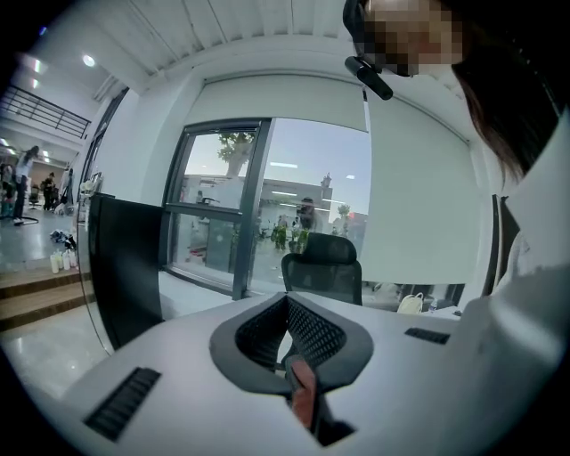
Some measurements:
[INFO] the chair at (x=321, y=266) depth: 72.1cm.
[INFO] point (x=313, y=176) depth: 96.5cm.
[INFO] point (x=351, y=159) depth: 91.5cm.
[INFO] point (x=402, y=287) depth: 110.1cm.
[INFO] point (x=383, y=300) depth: 112.4cm.
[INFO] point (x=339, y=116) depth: 87.9cm.
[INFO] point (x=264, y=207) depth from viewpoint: 101.7cm.
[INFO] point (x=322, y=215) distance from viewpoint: 96.9cm.
